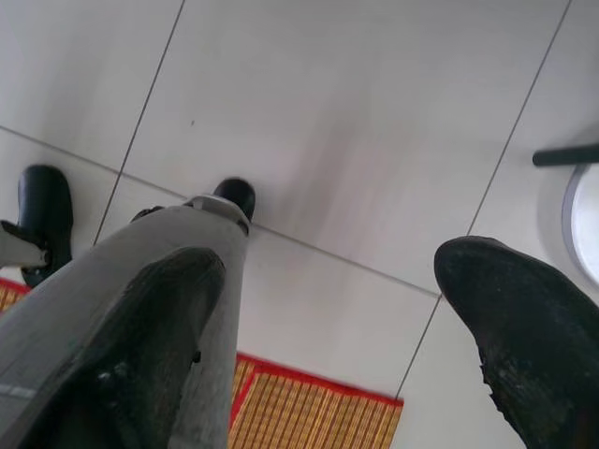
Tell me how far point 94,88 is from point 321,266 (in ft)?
1.474

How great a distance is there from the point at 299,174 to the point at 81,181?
0.334 meters

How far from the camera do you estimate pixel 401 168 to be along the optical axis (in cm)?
61.1

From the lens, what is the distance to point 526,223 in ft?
2.103

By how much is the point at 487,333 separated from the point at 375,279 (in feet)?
1.909

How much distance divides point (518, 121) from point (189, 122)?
53.8cm

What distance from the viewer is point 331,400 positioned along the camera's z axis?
65.7 centimetres

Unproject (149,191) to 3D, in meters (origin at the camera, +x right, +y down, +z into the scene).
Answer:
(-0.235, -0.043, 0.587)

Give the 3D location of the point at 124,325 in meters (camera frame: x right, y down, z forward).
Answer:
(-0.030, 0.018, 0.063)

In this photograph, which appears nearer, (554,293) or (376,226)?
(554,293)

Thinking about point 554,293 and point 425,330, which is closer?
point 554,293

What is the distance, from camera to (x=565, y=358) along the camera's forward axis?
61 mm

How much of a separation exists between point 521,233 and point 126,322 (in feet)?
2.323

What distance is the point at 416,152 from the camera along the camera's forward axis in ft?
2.007

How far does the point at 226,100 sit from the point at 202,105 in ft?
0.120

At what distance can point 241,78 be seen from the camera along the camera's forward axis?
22.78 inches

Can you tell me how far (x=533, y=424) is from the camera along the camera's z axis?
66mm

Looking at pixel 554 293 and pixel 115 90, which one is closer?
pixel 554 293

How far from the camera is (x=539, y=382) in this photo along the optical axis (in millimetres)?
65

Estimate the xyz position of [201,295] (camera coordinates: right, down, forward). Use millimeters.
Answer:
(-22, 17, 85)

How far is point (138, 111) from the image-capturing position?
1.883 feet
